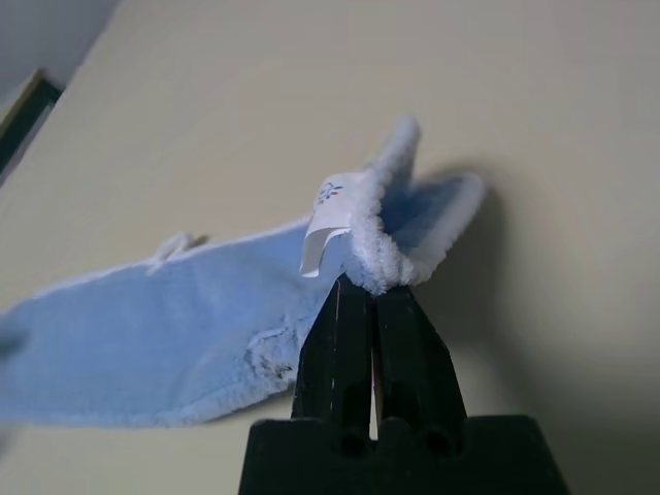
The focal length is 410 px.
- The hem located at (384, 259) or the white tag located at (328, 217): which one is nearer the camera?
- The hem.
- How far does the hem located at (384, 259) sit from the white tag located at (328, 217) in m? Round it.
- 0.03 meters.
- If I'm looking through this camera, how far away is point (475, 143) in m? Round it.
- 0.21 meters.
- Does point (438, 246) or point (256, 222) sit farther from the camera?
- Point (256, 222).
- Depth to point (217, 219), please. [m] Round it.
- 0.31 meters.
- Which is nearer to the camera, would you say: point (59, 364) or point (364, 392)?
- Point (364, 392).
